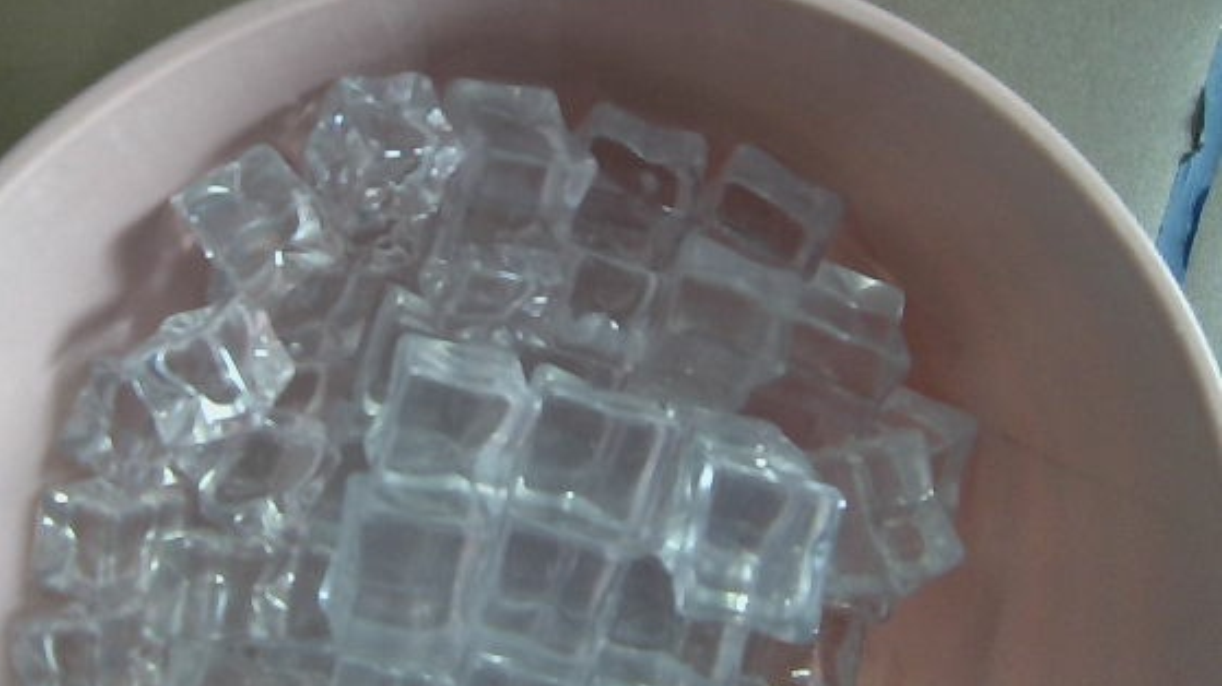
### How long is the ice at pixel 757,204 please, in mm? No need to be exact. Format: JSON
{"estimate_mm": 25}

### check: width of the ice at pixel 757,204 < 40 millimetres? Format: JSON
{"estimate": true}

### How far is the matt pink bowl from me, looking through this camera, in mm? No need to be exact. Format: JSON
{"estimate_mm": 171}

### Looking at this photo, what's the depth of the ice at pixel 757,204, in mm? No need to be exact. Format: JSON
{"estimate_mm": 187}

